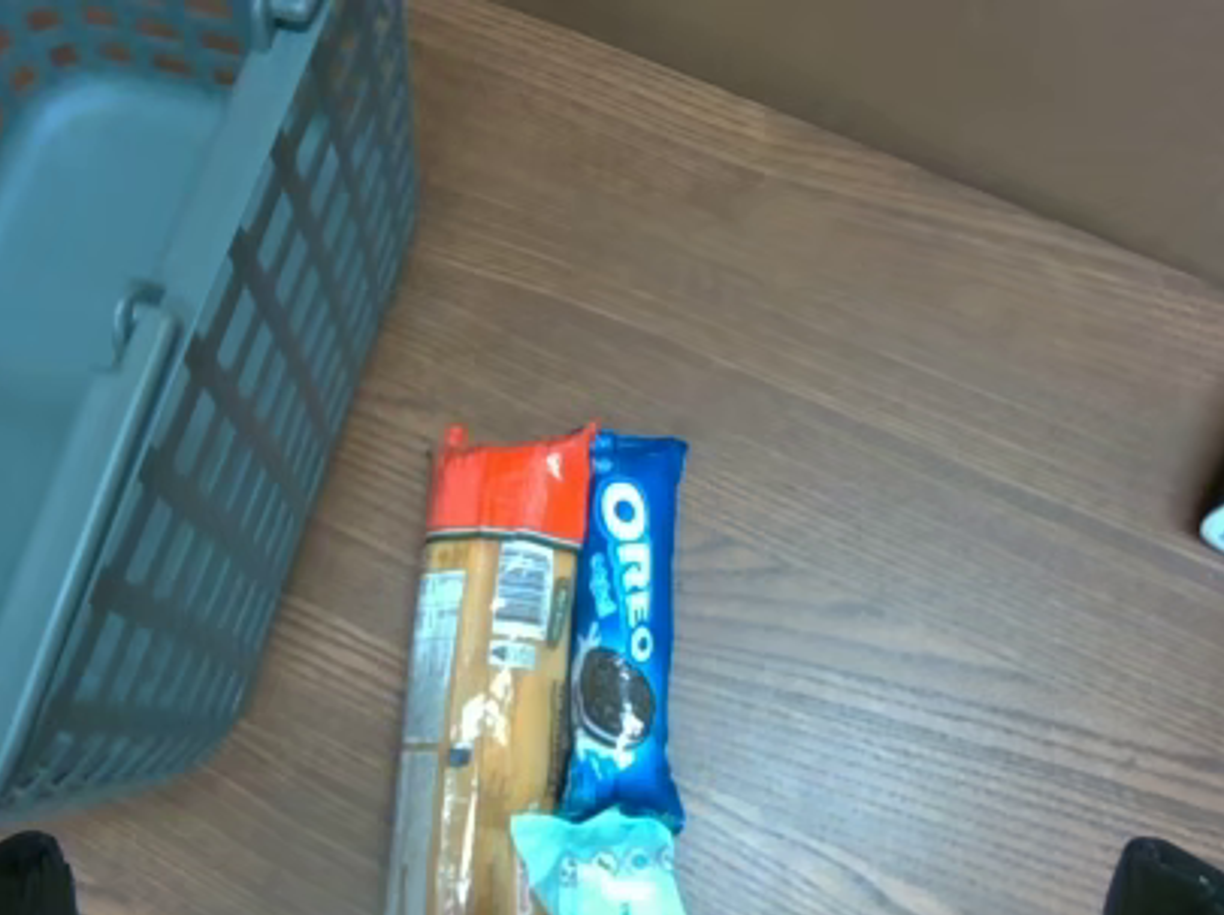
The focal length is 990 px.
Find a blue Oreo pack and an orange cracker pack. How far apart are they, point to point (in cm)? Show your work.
Blue Oreo pack: pixel (621, 617), depth ≈ 46.2 cm
Orange cracker pack: pixel (482, 759), depth ≈ 43.1 cm
Difference across the image ≈ 8.6 cm
Depth difference = 46.2 − 43.1 = 3.1 cm
Distance = √(difference across the image² + depth difference²) = √(8.6² + 3.1²) = 9.1 cm
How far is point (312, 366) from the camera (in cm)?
39.6
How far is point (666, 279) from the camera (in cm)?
54.8
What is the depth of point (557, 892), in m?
0.421
